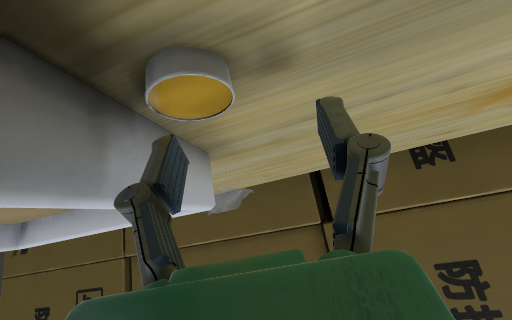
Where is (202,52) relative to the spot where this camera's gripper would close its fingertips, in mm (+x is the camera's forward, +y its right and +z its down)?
(-8, -24, -46)

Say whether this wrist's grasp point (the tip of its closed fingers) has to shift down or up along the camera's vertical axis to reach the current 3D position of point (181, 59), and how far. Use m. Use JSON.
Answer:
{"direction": "up", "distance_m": 0.040}

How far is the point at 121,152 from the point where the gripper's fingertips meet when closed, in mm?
82

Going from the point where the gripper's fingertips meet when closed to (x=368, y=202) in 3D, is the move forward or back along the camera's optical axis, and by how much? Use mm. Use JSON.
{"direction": "back", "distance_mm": 54}

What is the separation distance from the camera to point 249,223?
0.669 m

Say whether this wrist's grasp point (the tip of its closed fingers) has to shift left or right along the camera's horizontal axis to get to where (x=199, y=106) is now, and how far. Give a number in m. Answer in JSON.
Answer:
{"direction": "left", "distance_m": 0.032}

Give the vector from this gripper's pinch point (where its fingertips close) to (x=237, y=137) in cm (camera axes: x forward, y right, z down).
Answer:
(12.3, -1.6, -1.4)

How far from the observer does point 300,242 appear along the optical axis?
636 mm

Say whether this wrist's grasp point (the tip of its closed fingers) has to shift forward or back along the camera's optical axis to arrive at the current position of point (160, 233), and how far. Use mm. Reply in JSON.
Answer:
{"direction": "back", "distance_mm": 48}

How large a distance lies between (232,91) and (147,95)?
4.6cm

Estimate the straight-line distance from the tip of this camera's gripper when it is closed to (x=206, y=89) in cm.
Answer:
3.8

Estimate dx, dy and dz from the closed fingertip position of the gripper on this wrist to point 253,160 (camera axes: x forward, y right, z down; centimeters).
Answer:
(22.7, 0.1, 1.2)

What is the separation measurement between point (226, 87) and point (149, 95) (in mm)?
43

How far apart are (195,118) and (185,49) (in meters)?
0.051

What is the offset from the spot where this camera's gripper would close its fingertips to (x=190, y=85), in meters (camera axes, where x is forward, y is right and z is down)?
(-0.004, -0.031, -0.030)

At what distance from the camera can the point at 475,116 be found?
1.122 ft

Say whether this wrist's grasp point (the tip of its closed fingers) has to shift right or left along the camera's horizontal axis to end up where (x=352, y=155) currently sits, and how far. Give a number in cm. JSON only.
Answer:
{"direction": "right", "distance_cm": 4.1}

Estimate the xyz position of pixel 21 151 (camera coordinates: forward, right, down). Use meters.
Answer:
(0.090, -0.095, -0.003)

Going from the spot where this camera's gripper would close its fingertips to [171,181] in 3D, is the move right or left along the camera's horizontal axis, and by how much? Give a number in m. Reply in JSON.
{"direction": "left", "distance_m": 0.036}

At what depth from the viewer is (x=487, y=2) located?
126 millimetres
